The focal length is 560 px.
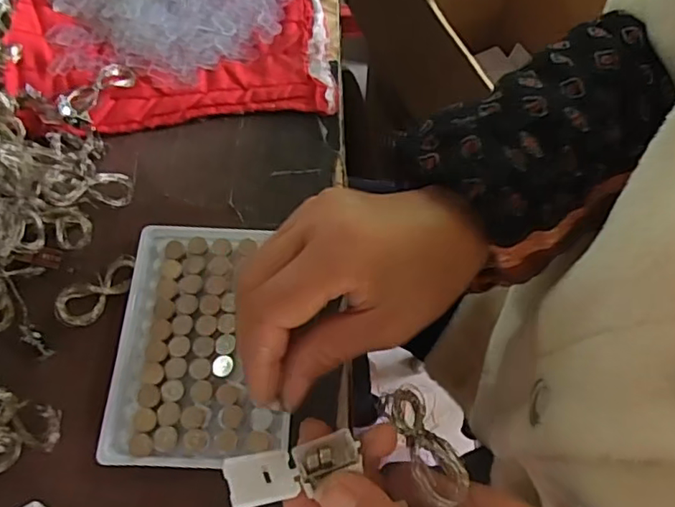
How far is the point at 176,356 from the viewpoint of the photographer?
29.8 centimetres

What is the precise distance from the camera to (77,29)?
392 mm

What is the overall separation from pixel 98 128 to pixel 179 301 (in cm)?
13.6

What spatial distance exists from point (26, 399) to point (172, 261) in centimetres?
10.3

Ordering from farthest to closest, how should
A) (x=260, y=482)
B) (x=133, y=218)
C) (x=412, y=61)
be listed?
1. (x=412, y=61)
2. (x=133, y=218)
3. (x=260, y=482)

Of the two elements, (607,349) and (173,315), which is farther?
(173,315)

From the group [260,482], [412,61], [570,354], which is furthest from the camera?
[412,61]

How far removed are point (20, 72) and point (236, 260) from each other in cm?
20.0

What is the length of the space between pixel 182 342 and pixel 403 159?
0.80 metres

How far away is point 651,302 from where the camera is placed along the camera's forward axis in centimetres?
20.2

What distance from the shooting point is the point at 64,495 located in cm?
28.5

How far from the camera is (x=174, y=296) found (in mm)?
312

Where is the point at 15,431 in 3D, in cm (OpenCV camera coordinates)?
(-16.4, 9.1, 29.1)

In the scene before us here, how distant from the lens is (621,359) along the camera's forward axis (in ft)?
0.70

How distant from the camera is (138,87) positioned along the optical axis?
0.37 meters

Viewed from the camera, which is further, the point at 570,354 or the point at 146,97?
the point at 146,97

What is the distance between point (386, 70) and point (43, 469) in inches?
31.77

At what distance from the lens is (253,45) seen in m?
0.39

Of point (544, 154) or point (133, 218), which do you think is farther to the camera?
point (133, 218)

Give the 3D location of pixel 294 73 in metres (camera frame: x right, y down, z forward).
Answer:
(-0.029, -0.120, 0.376)

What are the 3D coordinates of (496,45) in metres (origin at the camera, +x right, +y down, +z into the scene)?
(0.311, -0.405, 1.086)

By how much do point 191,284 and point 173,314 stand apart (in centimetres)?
1.9

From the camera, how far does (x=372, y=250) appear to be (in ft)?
0.71
